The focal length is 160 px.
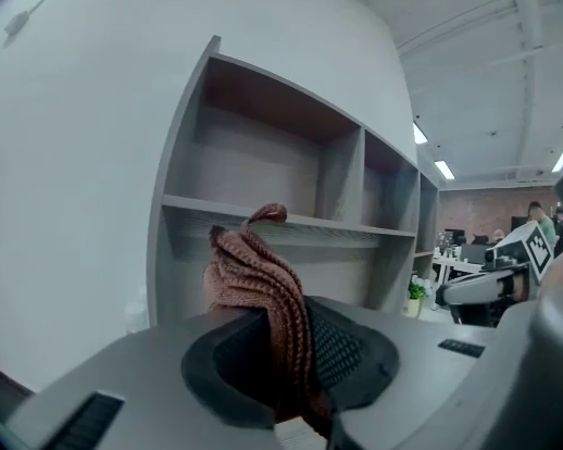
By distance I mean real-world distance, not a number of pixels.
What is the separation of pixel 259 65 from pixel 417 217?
0.640 meters

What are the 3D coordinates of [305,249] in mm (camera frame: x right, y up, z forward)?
(60, -61, 403)

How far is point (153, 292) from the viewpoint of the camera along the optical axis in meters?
0.162

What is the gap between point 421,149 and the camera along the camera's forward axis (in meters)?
2.681

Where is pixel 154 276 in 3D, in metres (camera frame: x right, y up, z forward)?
(-0.147, -0.061, 0.162)

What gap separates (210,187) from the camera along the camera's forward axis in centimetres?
29.9

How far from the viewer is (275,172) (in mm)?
354

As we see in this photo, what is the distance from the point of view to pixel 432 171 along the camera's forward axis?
10.385ft

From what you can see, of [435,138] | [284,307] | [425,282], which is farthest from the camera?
[435,138]

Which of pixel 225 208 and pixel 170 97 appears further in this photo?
pixel 170 97

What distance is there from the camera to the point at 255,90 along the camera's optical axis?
0.749 ft

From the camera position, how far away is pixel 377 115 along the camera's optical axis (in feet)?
1.705

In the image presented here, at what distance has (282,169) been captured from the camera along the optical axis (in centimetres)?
35.9

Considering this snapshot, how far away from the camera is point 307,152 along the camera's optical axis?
384mm

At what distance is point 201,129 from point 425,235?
877mm

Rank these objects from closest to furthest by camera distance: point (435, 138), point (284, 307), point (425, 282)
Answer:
point (284, 307) → point (425, 282) → point (435, 138)

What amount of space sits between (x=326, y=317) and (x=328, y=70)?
2.229 feet

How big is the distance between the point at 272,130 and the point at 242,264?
1.116ft

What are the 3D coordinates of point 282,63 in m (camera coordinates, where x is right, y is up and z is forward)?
(-0.004, 0.458, 0.345)

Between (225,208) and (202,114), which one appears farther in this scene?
(202,114)

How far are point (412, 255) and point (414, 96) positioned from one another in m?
2.580

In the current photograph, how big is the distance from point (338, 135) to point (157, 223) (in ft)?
1.256

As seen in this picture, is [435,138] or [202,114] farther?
[435,138]
